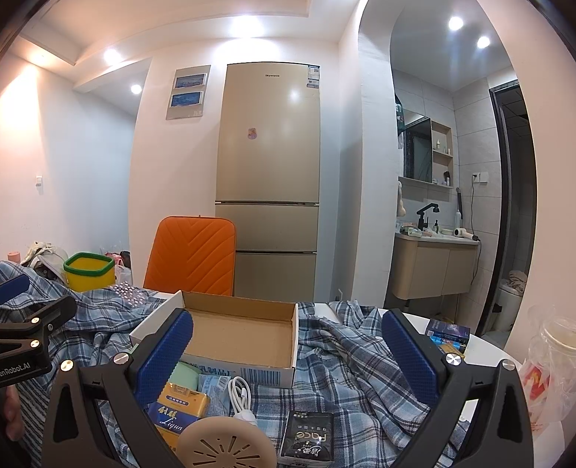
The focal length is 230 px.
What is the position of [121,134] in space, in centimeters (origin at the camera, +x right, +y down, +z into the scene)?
(-249.2, -153.7, 251.6)

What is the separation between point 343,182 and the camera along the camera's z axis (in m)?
1.52

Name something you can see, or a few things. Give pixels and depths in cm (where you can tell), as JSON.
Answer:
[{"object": "worktop", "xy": [484, 355]}, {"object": "cardboard box", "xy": [243, 334], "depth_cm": 35.6}]

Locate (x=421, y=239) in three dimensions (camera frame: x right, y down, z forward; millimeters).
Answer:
(813, 23, 1216)

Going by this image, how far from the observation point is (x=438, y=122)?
1.52 m

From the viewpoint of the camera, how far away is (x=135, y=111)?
254.6 cm

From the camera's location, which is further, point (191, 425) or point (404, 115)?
point (404, 115)

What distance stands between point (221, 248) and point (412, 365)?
2.205 ft

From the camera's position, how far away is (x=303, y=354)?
1.027 feet

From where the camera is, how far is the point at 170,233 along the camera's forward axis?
73.8 cm

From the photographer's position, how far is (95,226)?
230.2 centimetres

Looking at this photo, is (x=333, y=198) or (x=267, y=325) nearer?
(x=267, y=325)

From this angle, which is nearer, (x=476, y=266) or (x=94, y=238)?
(x=476, y=266)

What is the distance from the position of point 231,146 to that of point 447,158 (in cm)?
180.3

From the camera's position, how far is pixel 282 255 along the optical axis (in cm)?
113.5

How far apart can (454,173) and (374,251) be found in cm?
128.9

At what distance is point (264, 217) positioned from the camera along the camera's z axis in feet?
3.63

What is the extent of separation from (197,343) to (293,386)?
0.17 meters
